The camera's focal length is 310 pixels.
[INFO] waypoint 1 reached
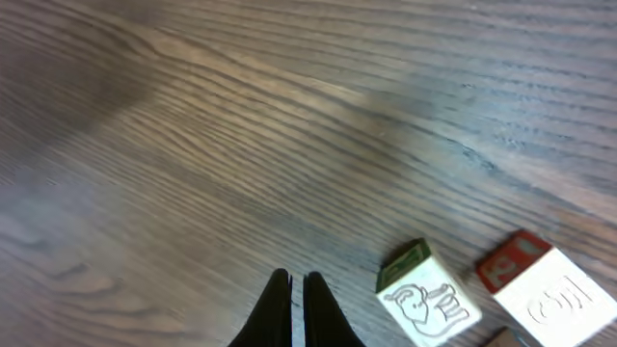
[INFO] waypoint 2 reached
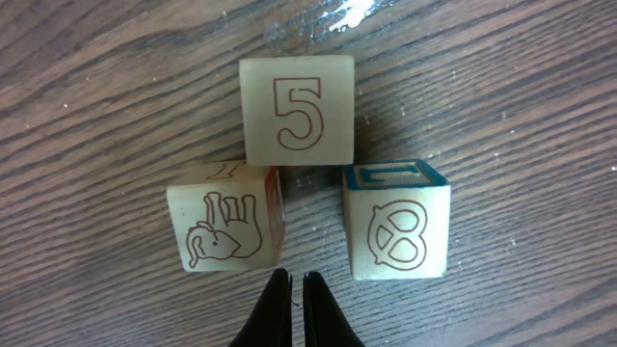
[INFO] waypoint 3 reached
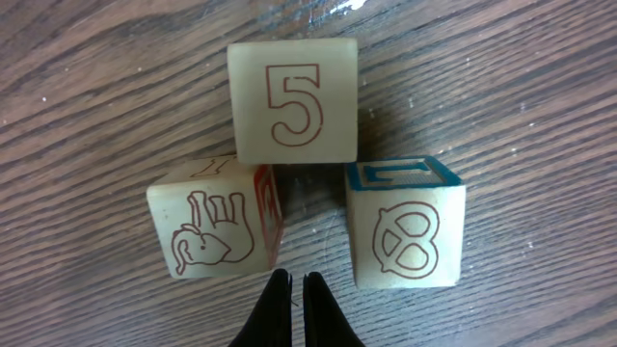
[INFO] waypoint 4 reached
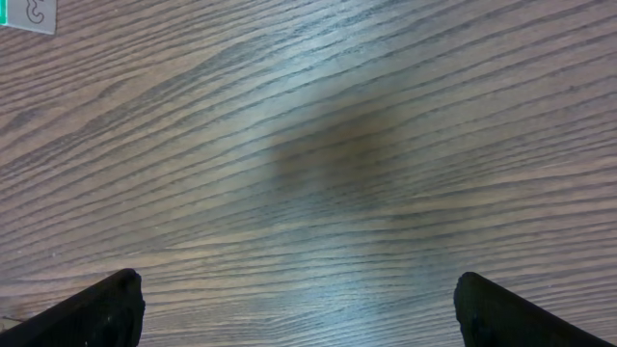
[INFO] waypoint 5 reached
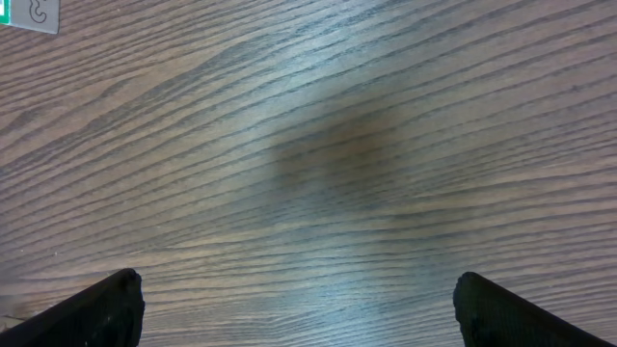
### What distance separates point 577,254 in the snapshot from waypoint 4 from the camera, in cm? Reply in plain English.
Looks like 19.6 cm.

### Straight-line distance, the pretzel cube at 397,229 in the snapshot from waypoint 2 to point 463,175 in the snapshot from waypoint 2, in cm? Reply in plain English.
I get 4.4 cm.

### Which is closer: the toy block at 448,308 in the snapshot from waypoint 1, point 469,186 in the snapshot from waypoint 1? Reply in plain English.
The toy block at 448,308 in the snapshot from waypoint 1, I think.

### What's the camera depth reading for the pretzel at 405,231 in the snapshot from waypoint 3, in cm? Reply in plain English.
8.2 cm or so.

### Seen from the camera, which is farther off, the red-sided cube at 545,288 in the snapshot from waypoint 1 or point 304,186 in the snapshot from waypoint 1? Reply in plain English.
Point 304,186 in the snapshot from waypoint 1.

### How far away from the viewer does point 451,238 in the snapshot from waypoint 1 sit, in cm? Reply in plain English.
15.0 cm or so.

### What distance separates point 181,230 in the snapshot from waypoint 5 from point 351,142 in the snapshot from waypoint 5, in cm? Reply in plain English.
That's roughly 13.6 cm.

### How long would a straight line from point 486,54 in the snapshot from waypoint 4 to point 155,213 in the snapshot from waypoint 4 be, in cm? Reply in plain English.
About 23.3 cm, straight-line.

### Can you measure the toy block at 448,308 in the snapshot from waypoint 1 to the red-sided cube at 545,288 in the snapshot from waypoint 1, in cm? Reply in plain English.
They're about 3.5 cm apart.

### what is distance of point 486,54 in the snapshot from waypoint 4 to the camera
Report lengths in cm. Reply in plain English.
17.2 cm.

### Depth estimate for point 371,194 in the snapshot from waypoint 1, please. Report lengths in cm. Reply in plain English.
Approximately 15.9 cm.

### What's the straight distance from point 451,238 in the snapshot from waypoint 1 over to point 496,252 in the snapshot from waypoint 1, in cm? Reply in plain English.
Best guess: 2.0 cm.

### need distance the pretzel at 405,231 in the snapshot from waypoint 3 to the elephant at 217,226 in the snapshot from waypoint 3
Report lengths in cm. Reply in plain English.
About 5.1 cm.

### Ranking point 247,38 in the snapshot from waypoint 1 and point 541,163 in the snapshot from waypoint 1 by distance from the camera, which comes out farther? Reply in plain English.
Point 247,38 in the snapshot from waypoint 1 sits farther back.

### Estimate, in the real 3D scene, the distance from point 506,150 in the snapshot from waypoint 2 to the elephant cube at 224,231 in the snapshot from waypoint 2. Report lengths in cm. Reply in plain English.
approx 10.3 cm

